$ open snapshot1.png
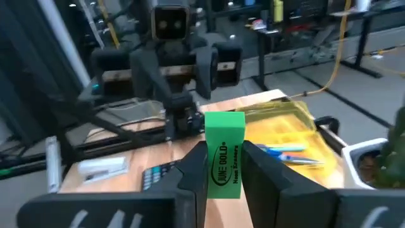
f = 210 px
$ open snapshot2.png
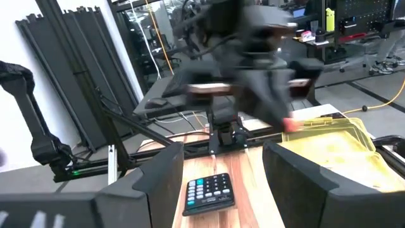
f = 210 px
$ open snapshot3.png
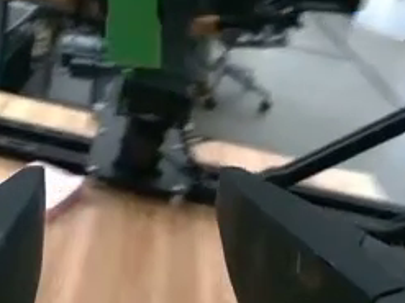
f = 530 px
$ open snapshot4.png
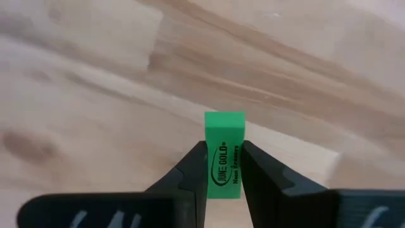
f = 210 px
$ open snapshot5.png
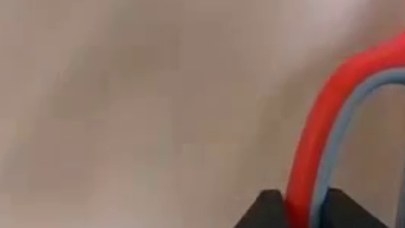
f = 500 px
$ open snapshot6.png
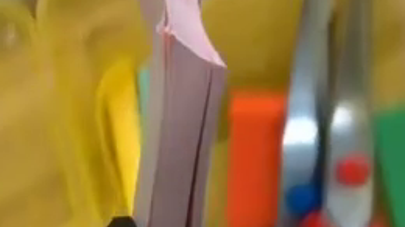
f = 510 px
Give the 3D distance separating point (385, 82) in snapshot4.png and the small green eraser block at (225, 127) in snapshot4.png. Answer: 0.12 metres.
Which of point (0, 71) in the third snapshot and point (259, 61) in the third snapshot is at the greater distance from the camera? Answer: Point (259, 61) in the third snapshot.
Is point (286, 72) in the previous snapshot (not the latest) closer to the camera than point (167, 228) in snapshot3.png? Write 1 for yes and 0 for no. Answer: 1
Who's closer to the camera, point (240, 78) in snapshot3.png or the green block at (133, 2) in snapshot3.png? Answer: The green block at (133, 2) in snapshot3.png.
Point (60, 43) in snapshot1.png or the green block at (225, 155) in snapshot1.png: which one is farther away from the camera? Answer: Point (60, 43) in snapshot1.png.
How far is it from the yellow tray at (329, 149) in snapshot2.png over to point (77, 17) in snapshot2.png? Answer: 3.15 metres.
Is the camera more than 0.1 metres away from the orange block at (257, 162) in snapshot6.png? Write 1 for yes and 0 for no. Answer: 1
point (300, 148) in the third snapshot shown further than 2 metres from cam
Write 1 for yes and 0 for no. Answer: 1
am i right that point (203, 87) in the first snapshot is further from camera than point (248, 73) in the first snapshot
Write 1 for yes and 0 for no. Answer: 0
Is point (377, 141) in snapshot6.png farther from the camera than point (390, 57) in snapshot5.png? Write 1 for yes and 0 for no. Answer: 1
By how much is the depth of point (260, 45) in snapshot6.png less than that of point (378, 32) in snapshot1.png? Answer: 3.48 metres.
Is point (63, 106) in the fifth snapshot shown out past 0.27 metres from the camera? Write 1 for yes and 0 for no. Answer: 0
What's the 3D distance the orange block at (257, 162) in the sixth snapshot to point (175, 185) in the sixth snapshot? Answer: 0.11 metres.
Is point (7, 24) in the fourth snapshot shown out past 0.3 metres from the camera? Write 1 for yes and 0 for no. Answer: 0
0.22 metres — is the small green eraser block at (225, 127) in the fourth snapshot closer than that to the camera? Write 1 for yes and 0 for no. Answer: 1
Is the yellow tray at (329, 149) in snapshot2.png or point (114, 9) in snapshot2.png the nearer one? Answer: The yellow tray at (329, 149) in snapshot2.png.
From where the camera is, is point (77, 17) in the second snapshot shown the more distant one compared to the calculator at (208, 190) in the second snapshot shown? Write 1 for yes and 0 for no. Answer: 1
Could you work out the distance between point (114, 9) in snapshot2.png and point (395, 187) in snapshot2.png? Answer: 3.87 metres.
